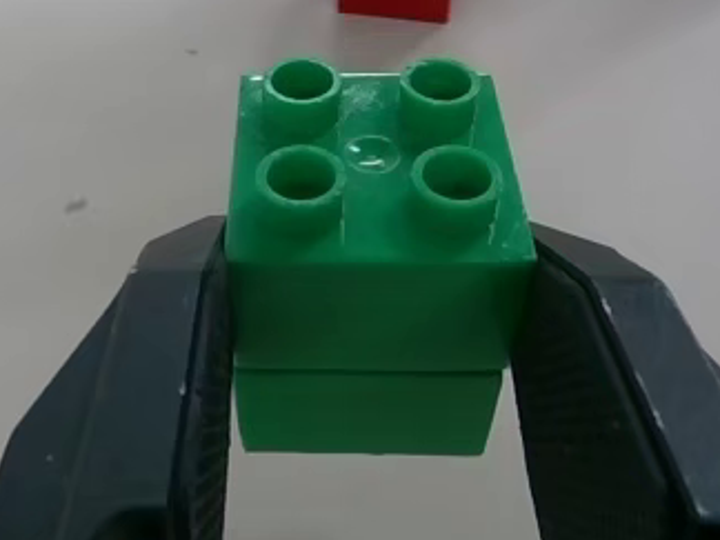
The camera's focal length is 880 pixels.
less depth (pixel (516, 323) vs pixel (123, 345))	Pixel (123, 345)
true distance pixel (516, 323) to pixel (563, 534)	0.021 metres
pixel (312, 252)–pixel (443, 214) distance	0.013 metres
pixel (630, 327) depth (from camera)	0.071 metres
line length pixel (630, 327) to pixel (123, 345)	0.040 metres
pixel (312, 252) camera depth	0.084 metres
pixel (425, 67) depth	0.096 metres
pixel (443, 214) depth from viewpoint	0.083 metres
